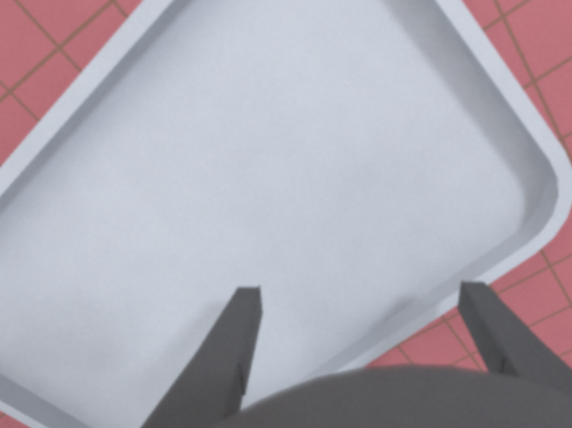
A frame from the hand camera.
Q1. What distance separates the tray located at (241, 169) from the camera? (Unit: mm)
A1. Roughly 115 mm

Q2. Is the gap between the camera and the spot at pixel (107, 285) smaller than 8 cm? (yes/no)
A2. No

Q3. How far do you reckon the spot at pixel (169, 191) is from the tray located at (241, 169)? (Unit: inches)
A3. Roughly 1.0 in

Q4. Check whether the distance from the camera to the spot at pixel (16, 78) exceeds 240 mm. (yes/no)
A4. No

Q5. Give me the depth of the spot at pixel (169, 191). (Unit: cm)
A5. Roughly 12.1 cm

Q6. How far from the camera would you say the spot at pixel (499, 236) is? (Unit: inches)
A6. Roughly 4.6 in

